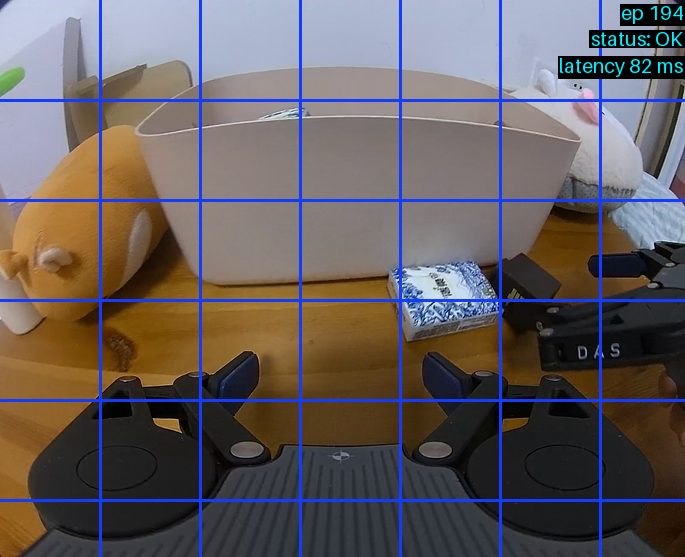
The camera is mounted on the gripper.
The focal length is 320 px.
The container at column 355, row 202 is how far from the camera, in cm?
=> 16.3 cm.
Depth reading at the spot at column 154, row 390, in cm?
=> 8.5 cm.
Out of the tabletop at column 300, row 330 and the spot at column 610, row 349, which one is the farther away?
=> The tabletop at column 300, row 330.
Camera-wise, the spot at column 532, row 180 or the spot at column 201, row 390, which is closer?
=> The spot at column 201, row 390.
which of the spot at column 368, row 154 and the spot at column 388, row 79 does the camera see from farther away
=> The spot at column 388, row 79.
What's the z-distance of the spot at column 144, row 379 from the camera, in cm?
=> 15.9 cm.
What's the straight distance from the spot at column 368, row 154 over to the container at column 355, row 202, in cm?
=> 2.8 cm.
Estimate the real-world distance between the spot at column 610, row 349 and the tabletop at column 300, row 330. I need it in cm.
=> 16.9 cm.
